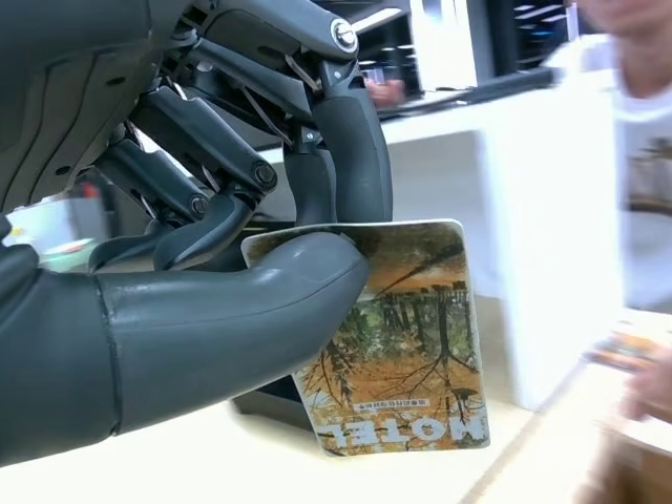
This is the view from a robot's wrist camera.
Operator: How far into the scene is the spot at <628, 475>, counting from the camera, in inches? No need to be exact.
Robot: 7 inches.
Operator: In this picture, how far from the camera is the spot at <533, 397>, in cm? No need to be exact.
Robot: 37 centimetres.
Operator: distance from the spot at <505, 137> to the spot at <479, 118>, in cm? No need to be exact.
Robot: 2 centimetres.
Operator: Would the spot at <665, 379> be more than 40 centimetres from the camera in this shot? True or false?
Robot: False.
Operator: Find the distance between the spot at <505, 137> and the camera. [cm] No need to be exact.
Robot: 32 centimetres.
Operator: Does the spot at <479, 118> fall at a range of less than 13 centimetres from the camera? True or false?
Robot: False.
